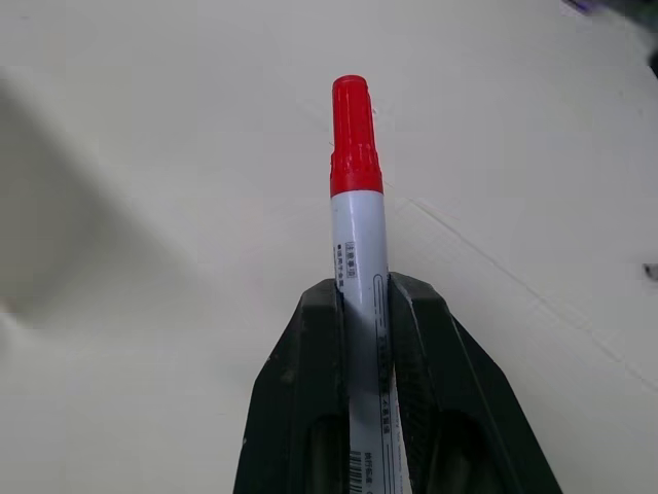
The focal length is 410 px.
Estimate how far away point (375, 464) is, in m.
0.084
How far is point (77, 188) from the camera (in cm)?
18.4
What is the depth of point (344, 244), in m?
0.093
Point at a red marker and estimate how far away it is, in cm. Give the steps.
Pixel: (355, 205)
Edge pixels: (337, 287), (387, 284)
Span in the image = sqrt((387 - 337)**2 + (287 - 284)**2) = 50 px
Real span ~ 1.1 cm
Depth = focal length * real span / span in the image = 410 * 1.1 / 50 = 9.0 cm
